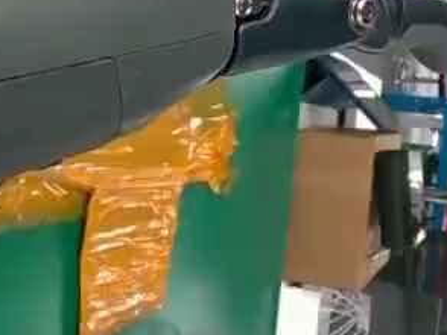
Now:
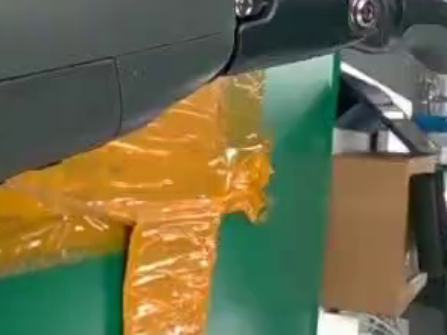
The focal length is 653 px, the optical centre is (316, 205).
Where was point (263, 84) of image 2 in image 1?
hidden
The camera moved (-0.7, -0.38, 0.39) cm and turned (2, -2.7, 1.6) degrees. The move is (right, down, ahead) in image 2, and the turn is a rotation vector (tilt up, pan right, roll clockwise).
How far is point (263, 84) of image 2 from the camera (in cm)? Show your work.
Match in image 1: hidden, so can't triangulate
Depth by eye ≈ 66.4 cm
